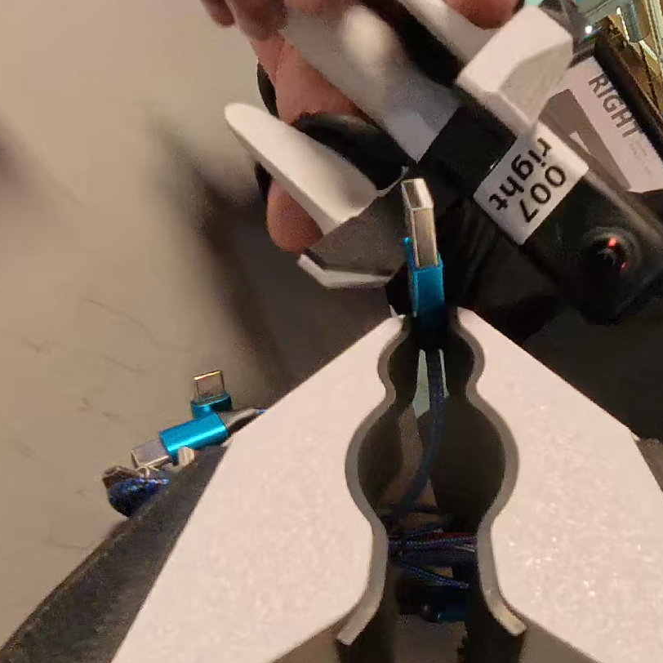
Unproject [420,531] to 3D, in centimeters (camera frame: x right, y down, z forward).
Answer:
(3.7, 8.1, 25.2)

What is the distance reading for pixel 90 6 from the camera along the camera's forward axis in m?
0.273

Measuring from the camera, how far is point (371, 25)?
208mm

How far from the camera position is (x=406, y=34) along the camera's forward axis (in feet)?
0.673

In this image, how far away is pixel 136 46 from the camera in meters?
0.292

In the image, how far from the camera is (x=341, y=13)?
207 mm

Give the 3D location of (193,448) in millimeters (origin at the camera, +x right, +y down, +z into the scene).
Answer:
(-29, 28, 153)

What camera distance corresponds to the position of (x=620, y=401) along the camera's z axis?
325 mm

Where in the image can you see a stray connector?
(192, 435)

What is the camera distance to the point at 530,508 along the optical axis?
0.079m

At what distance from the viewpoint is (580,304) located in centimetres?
25.1

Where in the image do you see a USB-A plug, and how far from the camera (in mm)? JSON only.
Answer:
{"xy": [426, 269], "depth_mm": 127}
